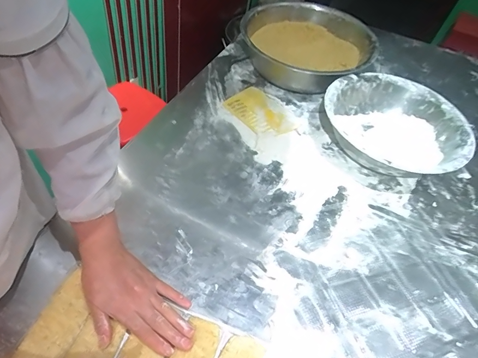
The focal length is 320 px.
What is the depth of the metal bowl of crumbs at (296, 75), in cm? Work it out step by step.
Edge pixels: (243, 48), (378, 48)
Physical size: about 34.5 cm
Size in pixels = 378 - 243 = 135 px
Depth = focal length * physical size / size in pixels = 320 * 34.5 / 135 = 81.8 cm
